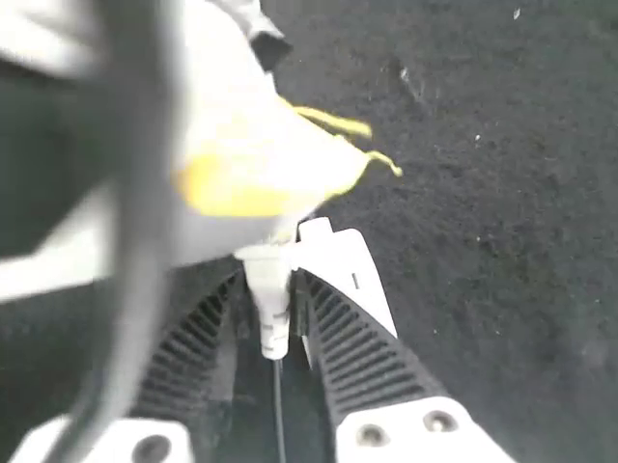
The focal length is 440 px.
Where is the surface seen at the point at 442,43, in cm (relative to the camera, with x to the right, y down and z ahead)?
(6.0, -7.9, 19.1)

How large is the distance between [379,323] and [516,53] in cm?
15.7

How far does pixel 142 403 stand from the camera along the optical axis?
0.078 metres

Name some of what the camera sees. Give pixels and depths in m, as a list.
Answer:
- plug [273,325]: 0.123 m

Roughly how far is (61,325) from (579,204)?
0.210 m

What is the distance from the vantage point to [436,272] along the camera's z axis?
17.4 cm

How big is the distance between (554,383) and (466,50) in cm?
14.3

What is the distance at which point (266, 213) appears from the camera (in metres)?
0.074

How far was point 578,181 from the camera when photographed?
0.191m

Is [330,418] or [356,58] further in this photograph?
[356,58]

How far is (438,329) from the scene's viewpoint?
6.72 inches

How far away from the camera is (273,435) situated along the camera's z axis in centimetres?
15.6

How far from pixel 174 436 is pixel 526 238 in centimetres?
16.1

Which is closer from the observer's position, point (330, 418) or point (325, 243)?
point (330, 418)

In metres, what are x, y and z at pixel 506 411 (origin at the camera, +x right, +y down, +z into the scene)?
(0.078, 0.072, 0.169)

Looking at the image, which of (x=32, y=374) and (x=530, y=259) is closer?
(x=32, y=374)

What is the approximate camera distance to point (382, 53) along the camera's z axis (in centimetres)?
18.6

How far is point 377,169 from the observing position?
17.7 centimetres
